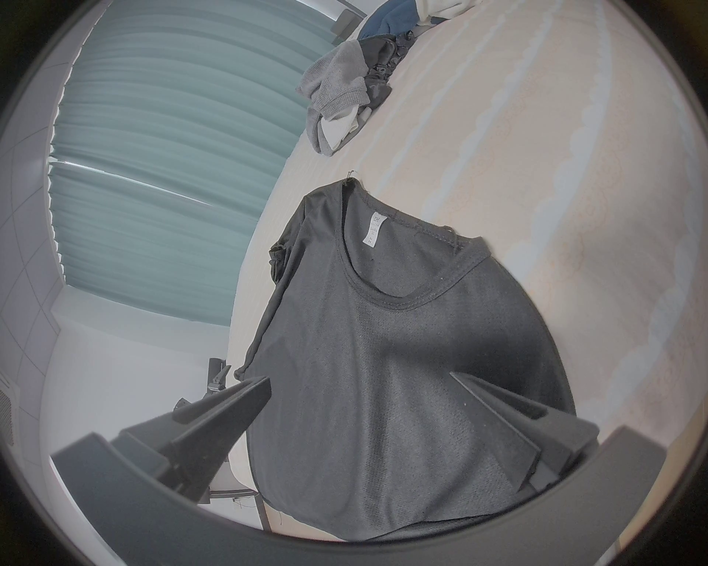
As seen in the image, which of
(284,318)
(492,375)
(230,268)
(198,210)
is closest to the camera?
(492,375)

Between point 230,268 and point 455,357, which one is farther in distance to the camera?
point 230,268

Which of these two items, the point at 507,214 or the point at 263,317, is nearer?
the point at 507,214

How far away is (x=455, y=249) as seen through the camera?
0.343 feet

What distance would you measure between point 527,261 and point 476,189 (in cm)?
5.8

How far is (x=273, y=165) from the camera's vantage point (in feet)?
4.222

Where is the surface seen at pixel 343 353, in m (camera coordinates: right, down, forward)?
(-0.009, 0.062, 0.163)

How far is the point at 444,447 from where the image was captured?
0.077 m

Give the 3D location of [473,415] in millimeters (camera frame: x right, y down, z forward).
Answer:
(51, 57, 63)

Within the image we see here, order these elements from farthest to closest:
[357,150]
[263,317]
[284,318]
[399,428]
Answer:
[263,317] → [284,318] → [357,150] → [399,428]

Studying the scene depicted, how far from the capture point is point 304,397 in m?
0.203

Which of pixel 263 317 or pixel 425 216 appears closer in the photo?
pixel 425 216

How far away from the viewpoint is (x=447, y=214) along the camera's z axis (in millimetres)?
119

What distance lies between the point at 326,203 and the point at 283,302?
0.183 meters

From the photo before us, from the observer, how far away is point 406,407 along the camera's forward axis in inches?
4.14

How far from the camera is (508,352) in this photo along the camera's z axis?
0.230 ft

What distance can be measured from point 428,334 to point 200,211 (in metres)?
1.914

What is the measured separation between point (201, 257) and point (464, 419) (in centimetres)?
219.2

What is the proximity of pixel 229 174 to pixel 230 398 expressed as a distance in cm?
172.3

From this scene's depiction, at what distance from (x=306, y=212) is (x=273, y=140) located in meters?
1.368

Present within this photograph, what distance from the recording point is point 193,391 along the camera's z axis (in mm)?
1635

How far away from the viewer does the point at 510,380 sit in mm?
66

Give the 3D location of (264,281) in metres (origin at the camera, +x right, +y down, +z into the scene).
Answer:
(-0.242, -0.005, 0.495)
